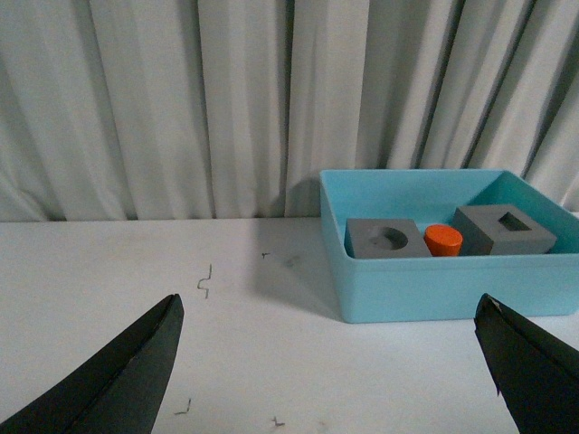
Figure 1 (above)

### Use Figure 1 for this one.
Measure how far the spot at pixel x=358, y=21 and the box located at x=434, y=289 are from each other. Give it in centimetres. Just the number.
34.8

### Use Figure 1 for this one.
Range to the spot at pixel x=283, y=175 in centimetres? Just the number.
59.7

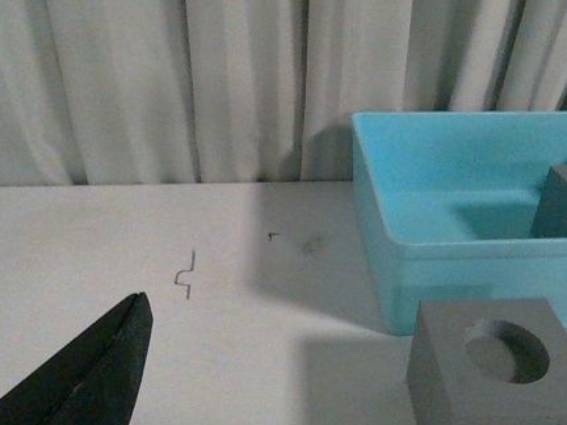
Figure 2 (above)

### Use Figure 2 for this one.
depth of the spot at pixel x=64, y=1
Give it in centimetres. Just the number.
49.6

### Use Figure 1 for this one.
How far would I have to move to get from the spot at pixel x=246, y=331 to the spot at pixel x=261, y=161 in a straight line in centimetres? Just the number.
27.3

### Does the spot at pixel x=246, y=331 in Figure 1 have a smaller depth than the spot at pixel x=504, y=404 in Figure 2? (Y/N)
N

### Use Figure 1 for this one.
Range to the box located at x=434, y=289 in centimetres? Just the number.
40.1

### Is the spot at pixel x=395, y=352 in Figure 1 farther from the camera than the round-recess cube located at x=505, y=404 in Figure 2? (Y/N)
Y

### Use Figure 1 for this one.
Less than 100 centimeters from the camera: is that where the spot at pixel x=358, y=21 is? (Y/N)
Y

